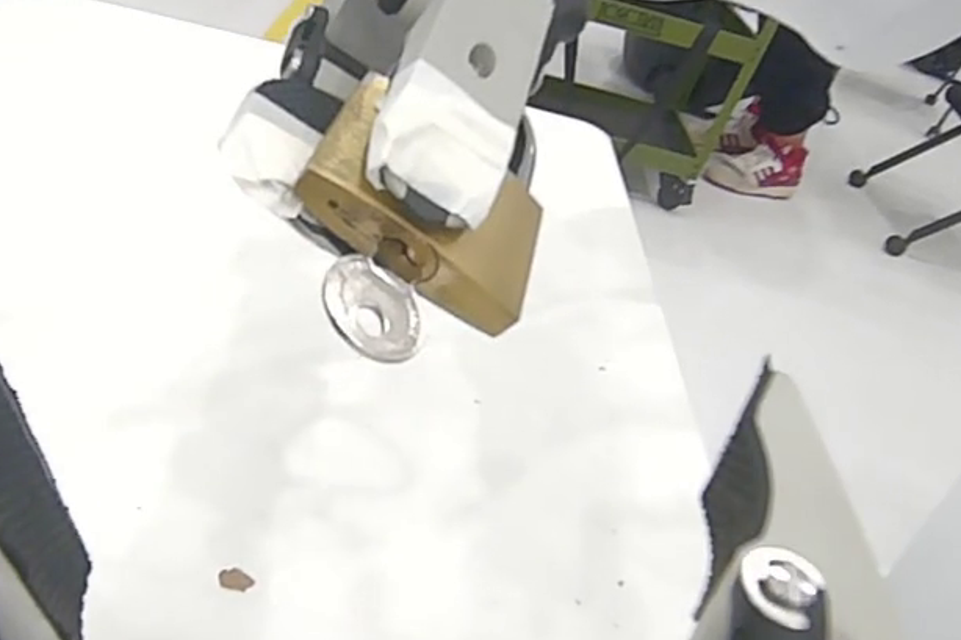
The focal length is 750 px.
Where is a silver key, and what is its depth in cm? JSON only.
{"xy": [371, 310], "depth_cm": 11.9}
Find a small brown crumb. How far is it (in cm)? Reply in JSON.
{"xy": [240, 584], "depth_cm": 30.6}
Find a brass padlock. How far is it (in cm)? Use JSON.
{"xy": [454, 244], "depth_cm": 12.6}
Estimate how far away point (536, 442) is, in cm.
40.7
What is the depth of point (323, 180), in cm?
12.0
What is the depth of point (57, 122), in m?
0.535
